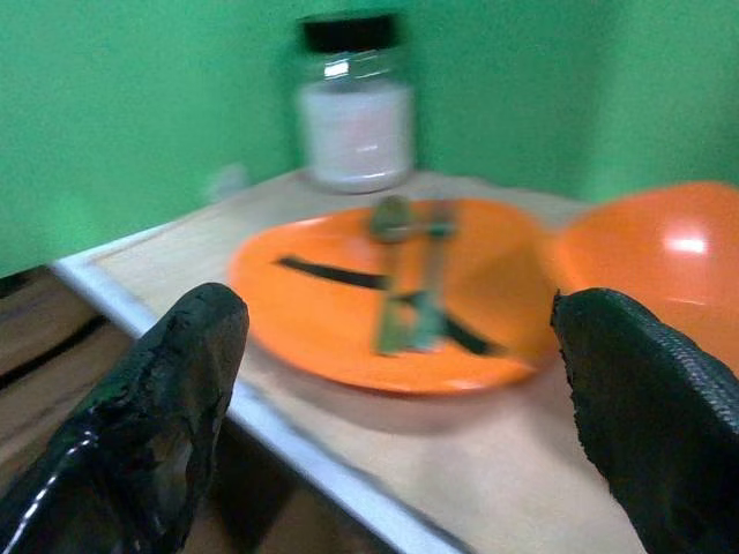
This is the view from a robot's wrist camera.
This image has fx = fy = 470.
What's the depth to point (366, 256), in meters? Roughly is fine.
Around 0.35 m.
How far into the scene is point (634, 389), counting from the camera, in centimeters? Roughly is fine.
Around 7 cm.
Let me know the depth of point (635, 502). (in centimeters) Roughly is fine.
Around 7 cm.
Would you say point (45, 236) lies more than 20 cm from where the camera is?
Yep.
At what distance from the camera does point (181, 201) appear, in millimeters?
Around 451 mm.
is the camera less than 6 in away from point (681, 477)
Yep.
